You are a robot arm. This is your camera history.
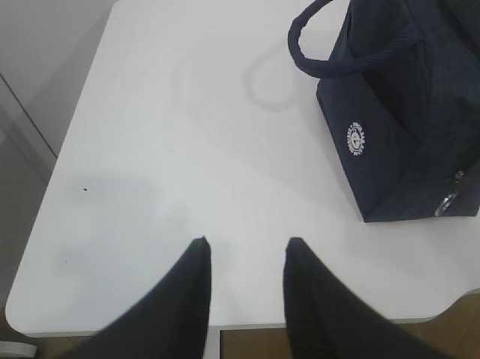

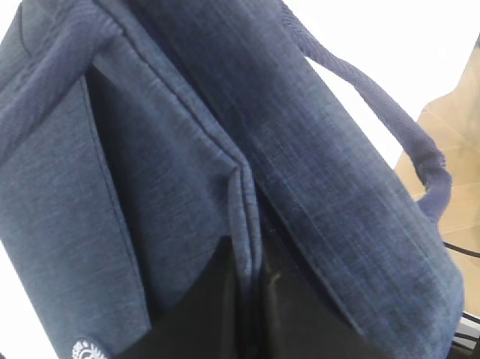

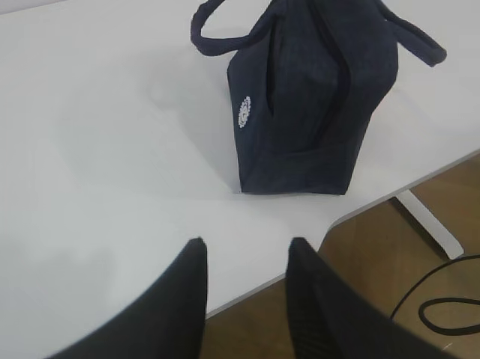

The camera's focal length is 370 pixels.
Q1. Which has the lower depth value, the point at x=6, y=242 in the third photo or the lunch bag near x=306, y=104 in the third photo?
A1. the lunch bag near x=306, y=104 in the third photo

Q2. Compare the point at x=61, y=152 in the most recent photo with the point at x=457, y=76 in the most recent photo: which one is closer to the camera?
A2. the point at x=61, y=152 in the most recent photo

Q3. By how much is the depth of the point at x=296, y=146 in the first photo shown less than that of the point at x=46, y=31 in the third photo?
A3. 12.6cm

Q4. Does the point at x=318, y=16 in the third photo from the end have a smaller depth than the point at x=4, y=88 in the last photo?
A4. nope

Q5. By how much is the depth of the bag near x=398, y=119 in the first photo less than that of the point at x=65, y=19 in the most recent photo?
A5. 29.6cm

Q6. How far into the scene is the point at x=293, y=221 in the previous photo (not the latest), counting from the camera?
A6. 11.2cm

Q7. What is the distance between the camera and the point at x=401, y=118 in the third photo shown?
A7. 50.8cm

